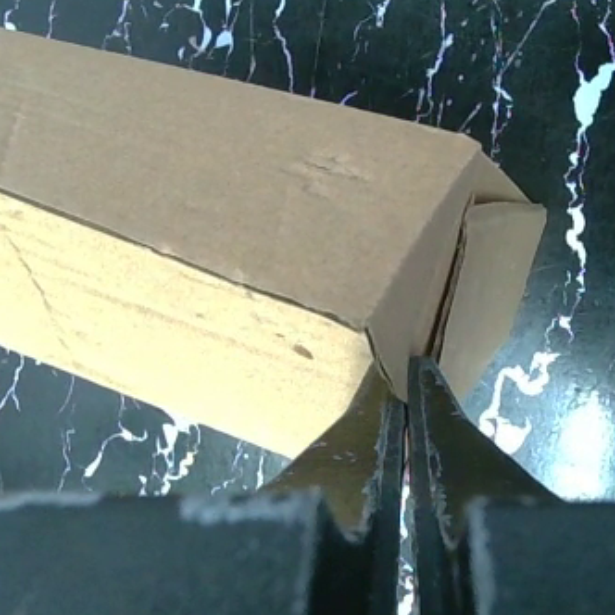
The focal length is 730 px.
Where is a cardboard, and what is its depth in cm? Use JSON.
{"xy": [217, 249], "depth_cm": 13.8}
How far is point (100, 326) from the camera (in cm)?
16.7
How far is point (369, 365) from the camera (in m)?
0.132
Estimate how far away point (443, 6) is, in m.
0.318
